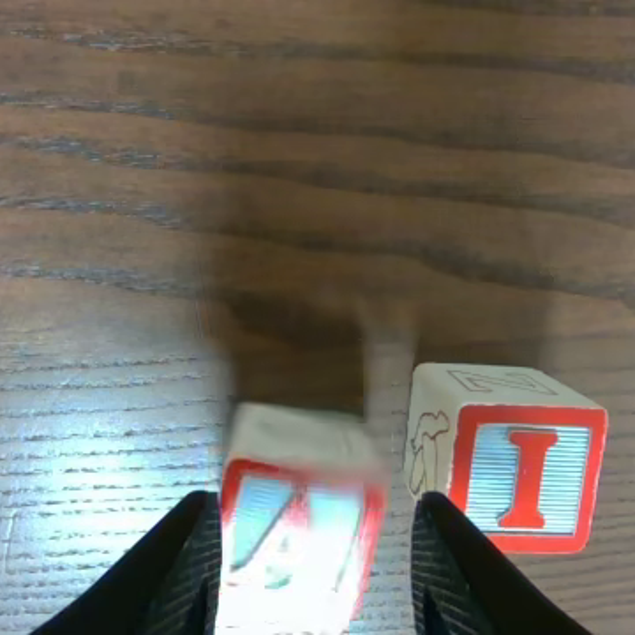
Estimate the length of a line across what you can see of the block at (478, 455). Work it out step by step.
Physical size ≈ 3.9 cm
Edge pixels: (407, 448), (600, 468)
Size in the image = √((600 - 407)² + (468 - 448)²) = 194 px
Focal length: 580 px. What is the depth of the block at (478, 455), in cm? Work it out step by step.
Depth = focal length × physical size / size in the image = 580 × 3.9 / 194 = 11.7 cm
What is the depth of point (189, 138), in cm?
12.2
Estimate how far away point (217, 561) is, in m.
0.10
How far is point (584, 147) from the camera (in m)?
0.13
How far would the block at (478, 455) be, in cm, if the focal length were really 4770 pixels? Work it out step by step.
Depth = focal length × physical size / size in the image = 4770 × 3.9 / 194 = 95.9 cm
